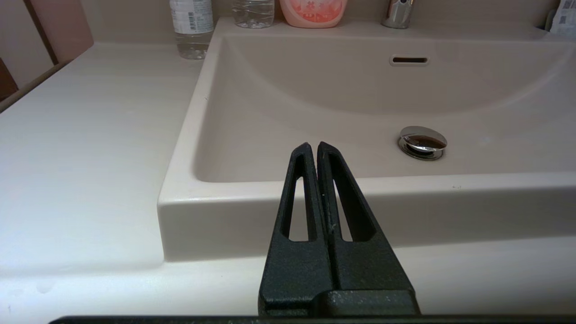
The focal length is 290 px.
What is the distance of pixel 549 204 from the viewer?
7.90 inches

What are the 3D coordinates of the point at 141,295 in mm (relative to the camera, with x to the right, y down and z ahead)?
(-85, 76, 173)

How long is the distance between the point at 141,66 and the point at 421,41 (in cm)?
42.6

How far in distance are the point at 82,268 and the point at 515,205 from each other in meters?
0.291

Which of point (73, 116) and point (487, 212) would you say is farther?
point (73, 116)

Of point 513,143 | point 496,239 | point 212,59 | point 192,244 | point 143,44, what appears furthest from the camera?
point 143,44

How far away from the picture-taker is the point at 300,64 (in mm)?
441

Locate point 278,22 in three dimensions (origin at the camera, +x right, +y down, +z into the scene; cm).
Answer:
(-1.2, -23.2, 46.9)

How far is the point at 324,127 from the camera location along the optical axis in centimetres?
43.8

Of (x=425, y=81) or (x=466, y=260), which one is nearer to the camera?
(x=466, y=260)

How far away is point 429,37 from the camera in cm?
45.8

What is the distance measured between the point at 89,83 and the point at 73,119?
8.9 cm

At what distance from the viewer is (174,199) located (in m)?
0.160

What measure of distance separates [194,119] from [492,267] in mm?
230

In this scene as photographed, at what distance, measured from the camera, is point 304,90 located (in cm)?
45.5

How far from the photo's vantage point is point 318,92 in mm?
459

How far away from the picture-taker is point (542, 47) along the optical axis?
0.465 m

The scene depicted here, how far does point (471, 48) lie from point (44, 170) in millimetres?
578

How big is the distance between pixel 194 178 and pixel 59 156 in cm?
19.1

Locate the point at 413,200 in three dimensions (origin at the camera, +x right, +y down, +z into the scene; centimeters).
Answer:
(7.8, 2.0, 18.0)

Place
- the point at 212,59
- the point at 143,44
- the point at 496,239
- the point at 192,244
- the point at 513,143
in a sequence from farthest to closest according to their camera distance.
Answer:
the point at 143,44 → the point at 513,143 → the point at 212,59 → the point at 496,239 → the point at 192,244

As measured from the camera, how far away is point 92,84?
1.264ft

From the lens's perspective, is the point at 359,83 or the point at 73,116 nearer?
the point at 73,116
